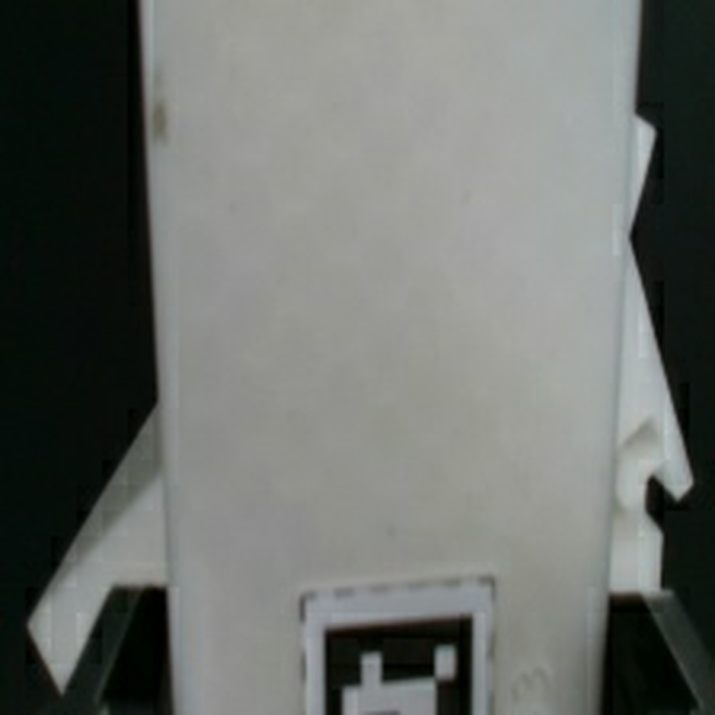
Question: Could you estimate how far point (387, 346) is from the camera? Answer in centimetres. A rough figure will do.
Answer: 6

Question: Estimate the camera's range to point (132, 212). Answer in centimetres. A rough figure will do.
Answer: 23

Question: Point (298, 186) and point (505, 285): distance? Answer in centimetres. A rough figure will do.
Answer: 3

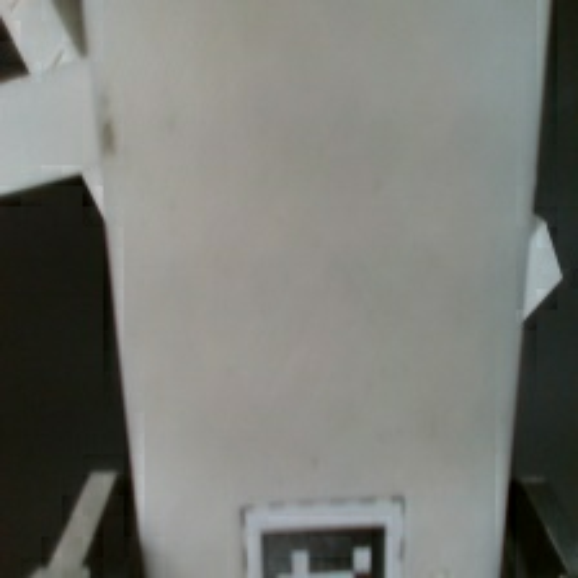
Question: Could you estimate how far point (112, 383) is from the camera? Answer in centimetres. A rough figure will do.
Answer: 24

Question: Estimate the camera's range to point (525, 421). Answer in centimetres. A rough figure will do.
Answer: 25

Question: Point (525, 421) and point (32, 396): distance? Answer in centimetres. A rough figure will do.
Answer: 29

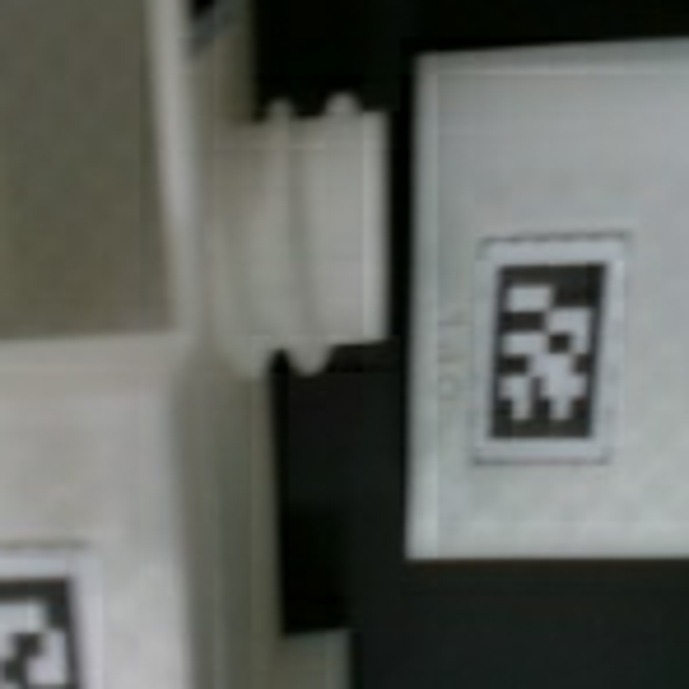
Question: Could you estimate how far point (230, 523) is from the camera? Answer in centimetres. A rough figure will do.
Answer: 12

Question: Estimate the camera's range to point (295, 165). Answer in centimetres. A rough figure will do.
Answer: 11

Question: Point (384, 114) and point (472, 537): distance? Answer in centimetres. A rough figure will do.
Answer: 5

